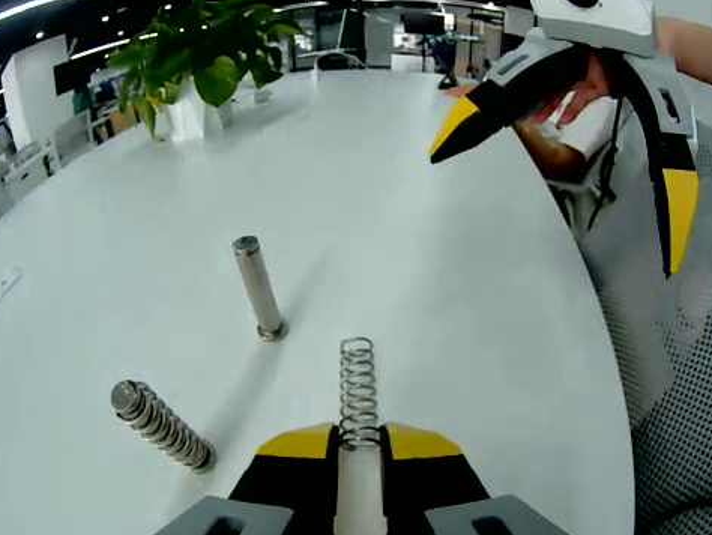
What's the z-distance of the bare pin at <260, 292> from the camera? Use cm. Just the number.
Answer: 14.1
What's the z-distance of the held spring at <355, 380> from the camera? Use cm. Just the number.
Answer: 14.2
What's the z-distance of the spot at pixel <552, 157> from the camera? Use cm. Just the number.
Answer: 69.8
